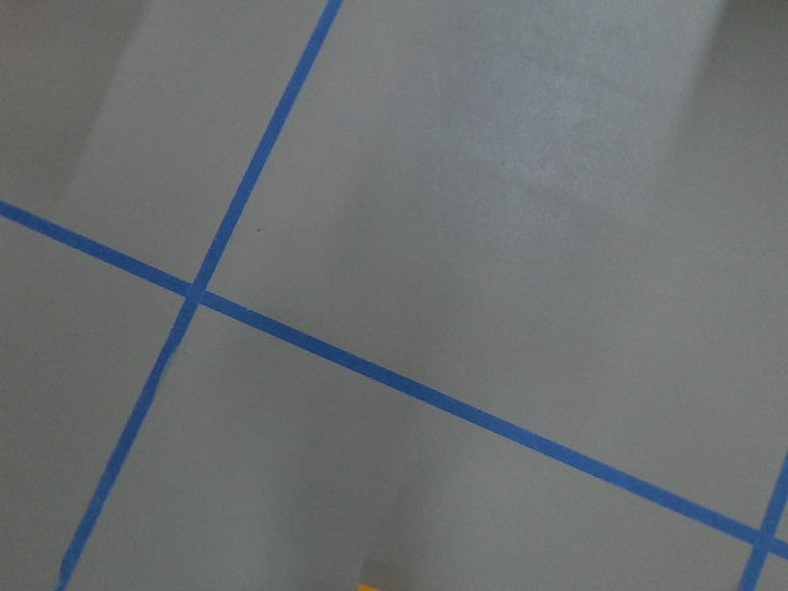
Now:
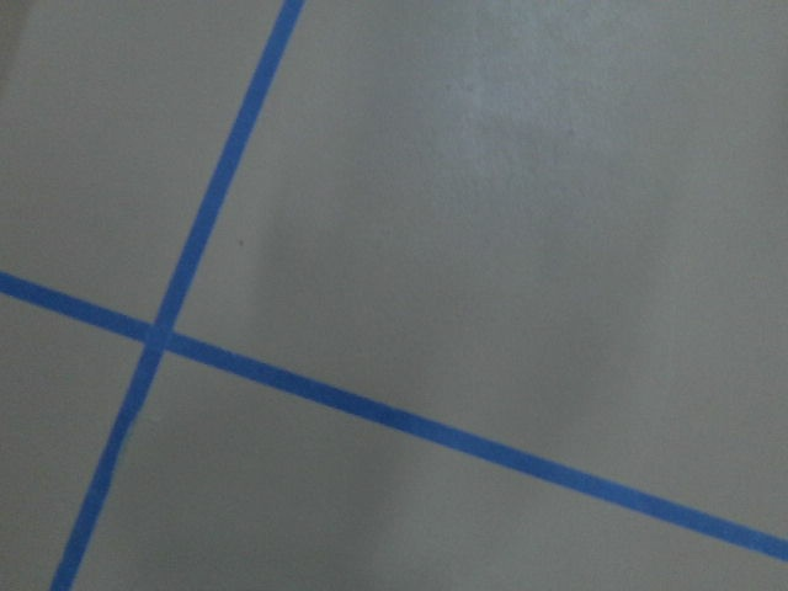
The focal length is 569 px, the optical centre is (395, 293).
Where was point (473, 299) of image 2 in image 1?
[425, 281]
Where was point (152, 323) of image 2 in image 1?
[191, 282]
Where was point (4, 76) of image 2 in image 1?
[101, 102]
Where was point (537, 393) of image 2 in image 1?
[468, 353]
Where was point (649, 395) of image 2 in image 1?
[552, 361]
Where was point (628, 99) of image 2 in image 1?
[552, 140]
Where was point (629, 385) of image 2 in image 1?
[538, 352]
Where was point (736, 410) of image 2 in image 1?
[619, 376]
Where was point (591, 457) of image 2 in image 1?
[505, 403]
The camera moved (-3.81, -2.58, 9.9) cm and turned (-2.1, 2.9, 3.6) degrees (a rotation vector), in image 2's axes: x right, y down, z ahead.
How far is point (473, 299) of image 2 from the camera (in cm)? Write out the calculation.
In image 1: (425, 281)
Lens distortion: small
With the camera's turn undone = (425, 281) rotated by (2.1, -2.9, -3.6) degrees = (395, 259)
Parallax in x = 395 - 473 = -78 px
Pixels from centre = 395 - 395 = 0 px
Depth = (focal length × move right - pixels from centre × move ahead) / parallax = (569 × (-3.81) - 0 × 9.9) / (-78) = (-2167.89 - 0) / (-78) = -2167.89 / (-78) = 27.8 cm
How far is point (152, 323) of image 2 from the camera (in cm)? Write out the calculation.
In image 1: (191, 282)
Lens distortion: small
With the camera's turn undone = (191, 282) rotated by (2.1, -2.9, -3.6) degrees = (157, 275)
Parallax in y = 275 - 323 = -48 px
Pixels from centre = 275 - 293 = -18 px
Depth = (focal length × move down - pixels from centre × move ahead) / parallax = (569 × (-2.58) - (-18) × 9.9) / (-48) = (-1468.02 - (-178.2)) / (-48) = -1289.82 / (-48) = 26.9 cm
